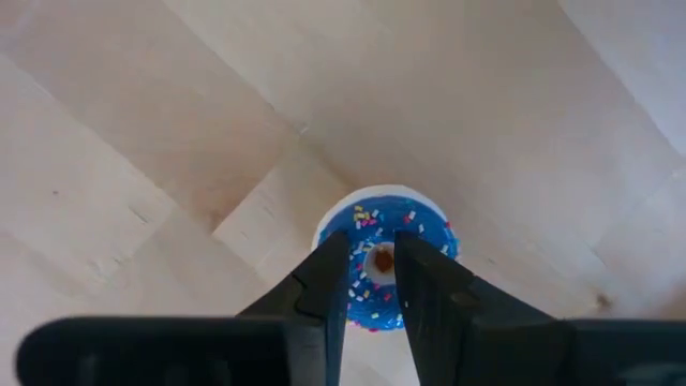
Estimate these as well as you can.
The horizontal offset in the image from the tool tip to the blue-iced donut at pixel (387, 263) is 0.3 centimetres right.
